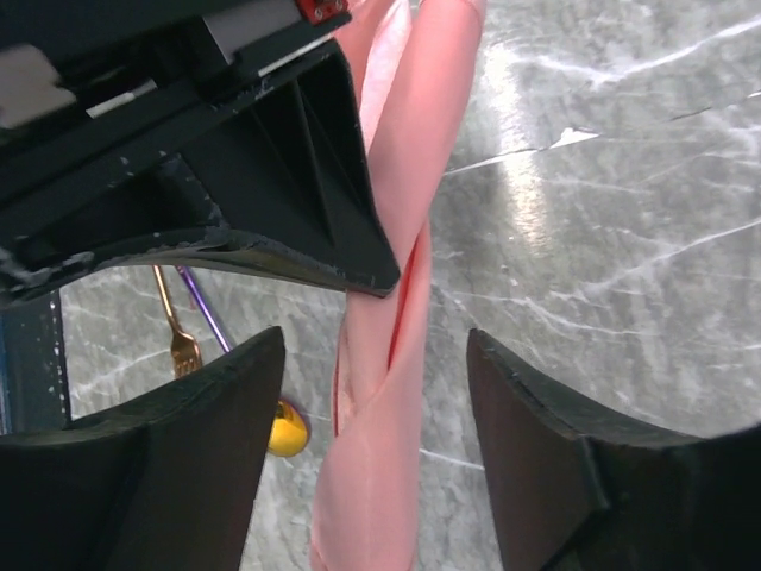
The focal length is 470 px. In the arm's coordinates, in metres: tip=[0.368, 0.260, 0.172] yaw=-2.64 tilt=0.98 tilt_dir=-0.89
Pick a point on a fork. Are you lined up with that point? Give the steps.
Fork: pixel (186, 351)
Where the gripper would land if lowered vertically: (378, 340)
Error right in the image ≈ -0.196 m
Error up in the image ≈ -0.018 m
Image right, in the arm's axes = (cos(yaw), sin(yaw)) = (cos(-2.64), sin(-2.64)) = (-0.877, -0.481)
Image up, in the arm's axes = (-sin(yaw), cos(yaw)) = (0.481, -0.877)
Move = error right × image right + error up × image up = -0.196 × (-0.877, -0.481) + (-0.018) × (0.481, -0.877) = (0.163, 0.110) m
Goal = tip + move = (0.368, 0.260) + (0.163, 0.110) = (0.531, 0.370) m
Distance to move = √(0.163² + 0.110²) = 0.197 m
Lined up (within 0.02 m)? 0.197 ≥ 0.02, so no
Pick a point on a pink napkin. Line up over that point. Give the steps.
Pink napkin: pixel (413, 70)
Where the gripper would land if lowered vertically: (378, 340)
Error right in the image ≈ 0.009 m
Error up in the image ≈ 0.098 m
Image right, in the arm's axes = (cos(yaw), sin(yaw)) = (cos(-2.64), sin(-2.64)) = (-0.877, -0.481)
Image up, in the arm's axes = (-sin(yaw), cos(yaw)) = (0.481, -0.877)
Move = error right × image right + error up × image up = 0.009 × (-0.877, -0.481) + 0.098 × (0.481, -0.877) = (0.039, -0.090) m
Goal = tip + move = (0.368, 0.260) + (0.039, -0.090) = (0.407, 0.170) m
Distance to move = √(0.039² + (-0.090)²) = 0.098 m
Lined up to begin with (within 0.02 m)? 0.098 ≥ 0.02, so no
